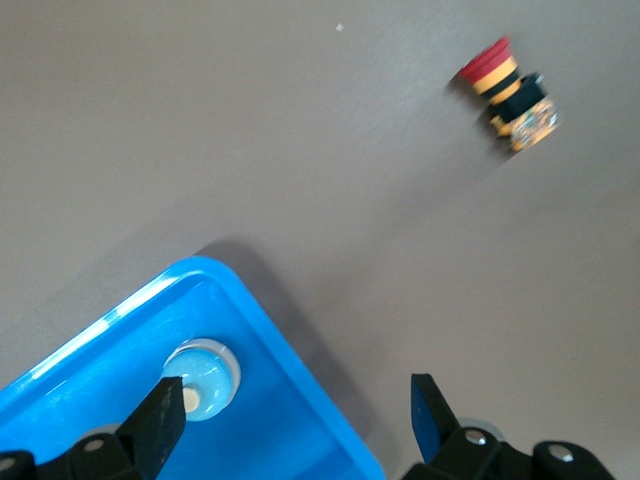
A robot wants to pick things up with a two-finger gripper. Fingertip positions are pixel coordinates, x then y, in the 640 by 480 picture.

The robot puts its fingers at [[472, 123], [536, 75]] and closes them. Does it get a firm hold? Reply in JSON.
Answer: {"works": true}

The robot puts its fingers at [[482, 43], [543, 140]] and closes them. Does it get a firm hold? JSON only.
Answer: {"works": true}

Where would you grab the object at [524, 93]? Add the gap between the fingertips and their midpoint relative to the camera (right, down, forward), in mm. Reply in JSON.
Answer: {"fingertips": [[448, 116], [557, 79]], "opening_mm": 88, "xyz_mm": [141, -112, 300]}

